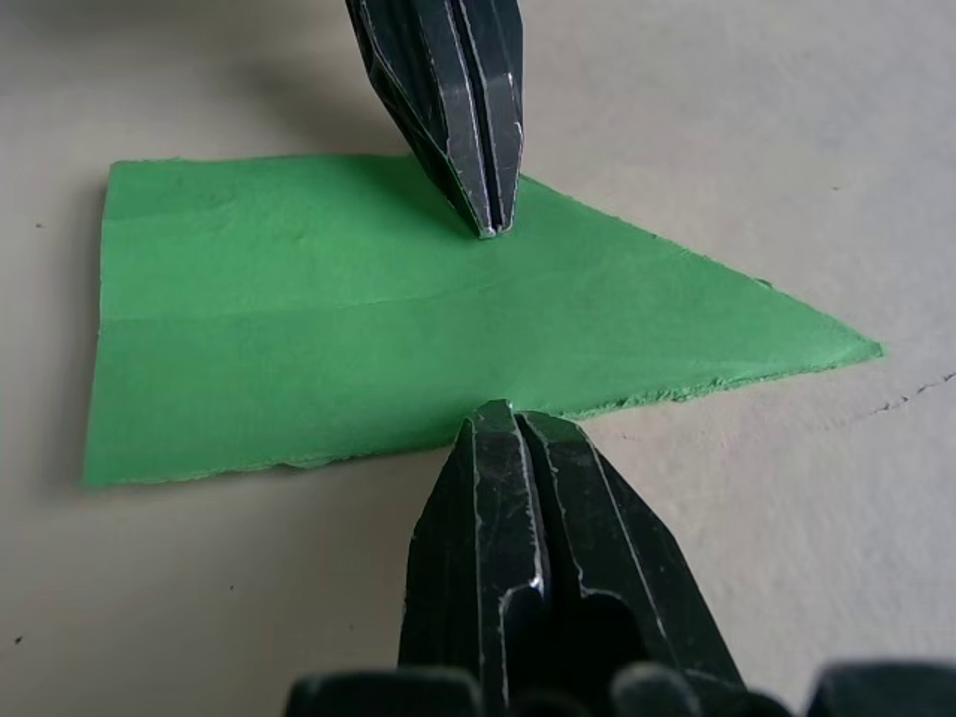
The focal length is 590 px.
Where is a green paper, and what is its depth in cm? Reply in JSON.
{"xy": [303, 312], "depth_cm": 11.3}
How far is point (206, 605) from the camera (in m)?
0.086
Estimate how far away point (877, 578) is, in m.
0.093
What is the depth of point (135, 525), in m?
0.092
